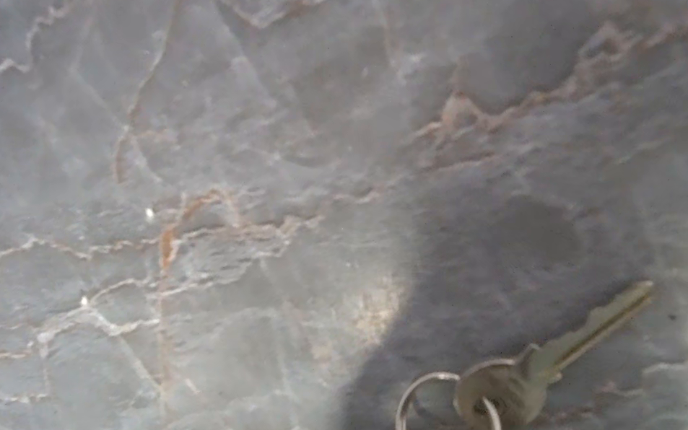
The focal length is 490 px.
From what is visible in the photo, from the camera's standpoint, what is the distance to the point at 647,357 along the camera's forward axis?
7.5 centimetres

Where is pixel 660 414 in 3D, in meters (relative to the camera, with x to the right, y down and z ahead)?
(0.055, 0.032, 0.076)

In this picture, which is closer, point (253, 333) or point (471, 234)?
point (471, 234)

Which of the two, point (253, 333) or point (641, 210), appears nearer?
point (641, 210)

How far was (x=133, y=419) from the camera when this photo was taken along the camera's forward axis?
0.13 m

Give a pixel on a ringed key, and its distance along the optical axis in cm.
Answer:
(509, 388), 8.6 cm

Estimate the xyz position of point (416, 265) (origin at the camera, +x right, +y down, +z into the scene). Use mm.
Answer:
(14, 9, 88)

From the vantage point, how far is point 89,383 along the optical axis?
0.14 meters

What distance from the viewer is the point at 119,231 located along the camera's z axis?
0.12 meters

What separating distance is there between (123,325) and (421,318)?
0.08 m

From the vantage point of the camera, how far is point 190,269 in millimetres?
111

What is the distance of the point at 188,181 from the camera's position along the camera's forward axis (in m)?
0.10

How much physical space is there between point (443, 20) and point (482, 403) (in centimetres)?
6.5

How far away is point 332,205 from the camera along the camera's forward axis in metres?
0.09

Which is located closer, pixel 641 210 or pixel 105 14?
pixel 641 210

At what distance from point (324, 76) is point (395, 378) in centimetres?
5.6

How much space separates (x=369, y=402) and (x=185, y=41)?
7.5 centimetres

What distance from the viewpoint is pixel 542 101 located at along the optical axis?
7.3 centimetres
